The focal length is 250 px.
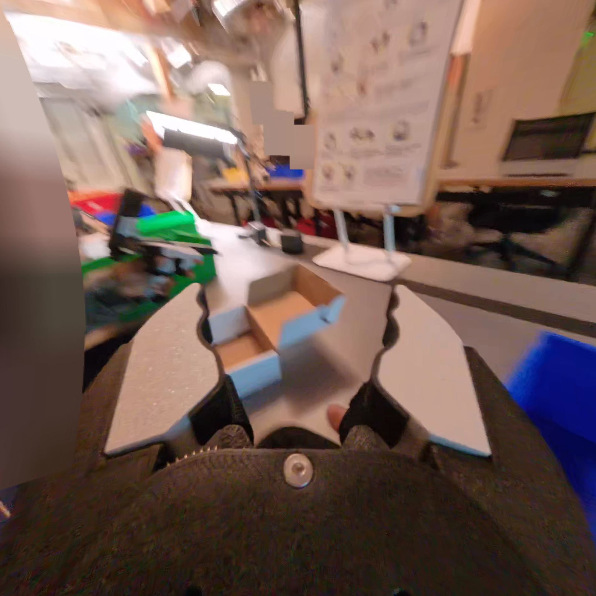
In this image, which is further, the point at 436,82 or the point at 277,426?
the point at 436,82

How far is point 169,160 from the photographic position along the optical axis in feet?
4.068

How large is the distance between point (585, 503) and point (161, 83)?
6.392 m

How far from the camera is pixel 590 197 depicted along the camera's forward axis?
1.173 meters

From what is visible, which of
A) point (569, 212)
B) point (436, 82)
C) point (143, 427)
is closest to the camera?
point (143, 427)

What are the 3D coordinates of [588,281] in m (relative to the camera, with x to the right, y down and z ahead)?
(1.981, -0.113, 1.705)

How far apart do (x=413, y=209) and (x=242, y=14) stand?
219.21 inches

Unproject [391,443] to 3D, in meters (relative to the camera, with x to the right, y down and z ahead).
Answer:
(0.026, 0.041, 0.070)

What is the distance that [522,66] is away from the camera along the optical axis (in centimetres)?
372.5

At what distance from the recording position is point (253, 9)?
3.815 m

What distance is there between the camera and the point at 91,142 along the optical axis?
14.876 feet

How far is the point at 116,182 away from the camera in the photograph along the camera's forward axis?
185.73 inches

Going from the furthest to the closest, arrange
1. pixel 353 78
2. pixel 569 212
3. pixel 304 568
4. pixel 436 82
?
pixel 569 212 → pixel 353 78 → pixel 436 82 → pixel 304 568

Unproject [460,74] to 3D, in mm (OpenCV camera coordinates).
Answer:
(2326, -3198, 3580)

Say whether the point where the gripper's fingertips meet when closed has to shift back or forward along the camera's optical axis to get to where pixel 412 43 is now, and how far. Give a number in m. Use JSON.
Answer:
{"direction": "forward", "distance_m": 0.313}

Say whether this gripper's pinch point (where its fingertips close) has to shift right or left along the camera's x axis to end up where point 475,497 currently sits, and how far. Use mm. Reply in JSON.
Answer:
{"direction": "right", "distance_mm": 35}

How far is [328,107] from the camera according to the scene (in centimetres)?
59.2

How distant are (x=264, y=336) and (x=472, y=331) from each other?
13.70 inches

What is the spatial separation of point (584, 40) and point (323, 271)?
222.49 inches

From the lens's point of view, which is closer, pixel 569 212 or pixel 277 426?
pixel 277 426

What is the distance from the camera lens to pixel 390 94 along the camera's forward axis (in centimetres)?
49.9

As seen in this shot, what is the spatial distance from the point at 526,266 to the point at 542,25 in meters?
4.177

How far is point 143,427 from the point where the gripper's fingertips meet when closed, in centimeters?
10.0

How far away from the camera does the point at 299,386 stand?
36.2cm

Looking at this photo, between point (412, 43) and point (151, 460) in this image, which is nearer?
point (151, 460)

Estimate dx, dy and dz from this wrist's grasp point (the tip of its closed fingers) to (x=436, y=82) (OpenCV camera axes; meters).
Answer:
(0.246, -0.375, 0.300)

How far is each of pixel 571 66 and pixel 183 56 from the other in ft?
19.155
